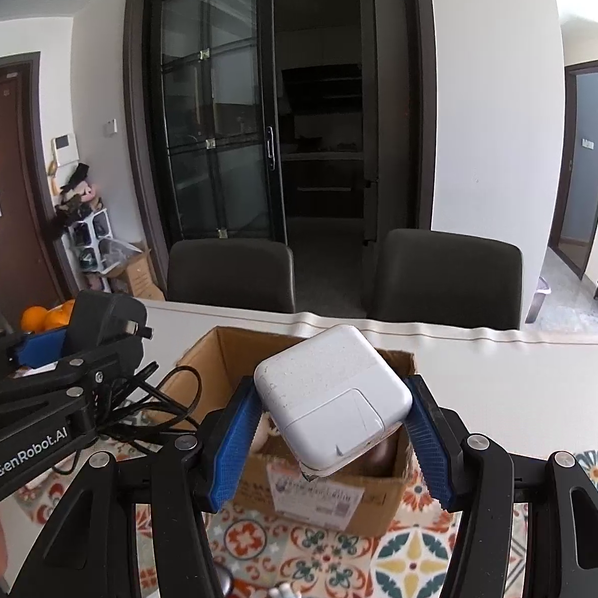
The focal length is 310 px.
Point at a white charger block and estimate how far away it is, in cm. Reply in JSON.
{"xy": [332, 399], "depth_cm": 9.6}
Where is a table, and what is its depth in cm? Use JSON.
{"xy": [529, 384], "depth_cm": 43.9}
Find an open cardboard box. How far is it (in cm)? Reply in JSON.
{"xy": [327, 500], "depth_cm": 21.8}
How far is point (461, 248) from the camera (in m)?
0.71
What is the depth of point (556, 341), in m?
0.52
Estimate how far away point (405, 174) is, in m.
1.42
